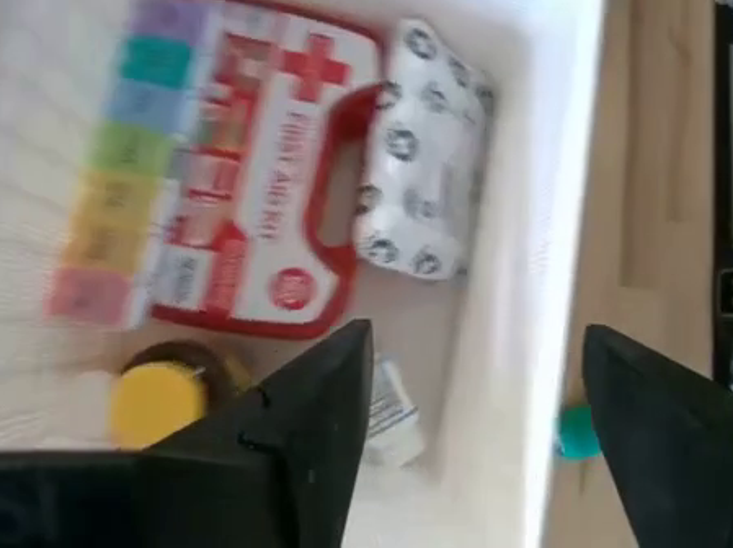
Lateral shift needed to align the end effector with the red first-aid pouch located at <245, 181>?
Left 15cm.
Which of these is nearer to the robot's fingertips: the white printed packet located at <426, 147> or the yellow cap located at <159, 402>?
The yellow cap.
How much more must the gripper move forward for its fingers to be level with the red first-aid pouch located at <245, 181>?
27cm.
How far should the hand move laterally to line up with the small white packet located at <394, 418>?
Left 4cm.
Q: in the gripper frame, how should the end effector translate to align with the rainbow pill organizer located at <118, 155>?
Left 22cm, up 0cm.
